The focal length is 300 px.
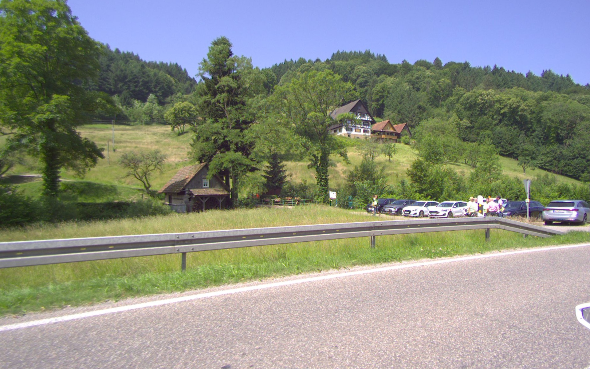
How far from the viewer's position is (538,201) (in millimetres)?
39021

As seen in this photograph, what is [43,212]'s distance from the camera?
21.6 metres

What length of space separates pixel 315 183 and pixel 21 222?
47.3m

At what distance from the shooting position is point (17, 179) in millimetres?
47416

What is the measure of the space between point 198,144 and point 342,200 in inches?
782

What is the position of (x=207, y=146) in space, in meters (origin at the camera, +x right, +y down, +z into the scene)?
(-11.50, -4.94, 38.79)

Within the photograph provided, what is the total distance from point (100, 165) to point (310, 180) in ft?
149

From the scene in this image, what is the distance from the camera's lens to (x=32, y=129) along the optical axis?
88.6 feet

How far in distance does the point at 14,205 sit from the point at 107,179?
39316 millimetres

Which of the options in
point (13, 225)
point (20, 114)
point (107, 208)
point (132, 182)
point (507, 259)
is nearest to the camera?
point (507, 259)

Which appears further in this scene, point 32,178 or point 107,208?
point 32,178

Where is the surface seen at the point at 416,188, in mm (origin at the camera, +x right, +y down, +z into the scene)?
(16813, 162, 42733)

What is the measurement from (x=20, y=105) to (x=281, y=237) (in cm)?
3530

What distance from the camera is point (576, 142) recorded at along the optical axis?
187ft

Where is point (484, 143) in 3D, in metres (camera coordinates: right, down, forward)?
(33.37, -7.35, 54.01)

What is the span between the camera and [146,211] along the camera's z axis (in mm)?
25263

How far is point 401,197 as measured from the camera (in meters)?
38.3

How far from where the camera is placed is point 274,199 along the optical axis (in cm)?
3776

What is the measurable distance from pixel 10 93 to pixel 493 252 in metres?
41.2

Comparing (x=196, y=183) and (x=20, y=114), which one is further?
(x=196, y=183)

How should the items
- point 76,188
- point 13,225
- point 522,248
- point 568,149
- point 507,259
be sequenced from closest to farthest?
point 507,259 < point 522,248 < point 13,225 < point 76,188 < point 568,149

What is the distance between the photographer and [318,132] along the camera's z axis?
48.9 m

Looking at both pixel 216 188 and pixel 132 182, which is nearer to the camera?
pixel 216 188
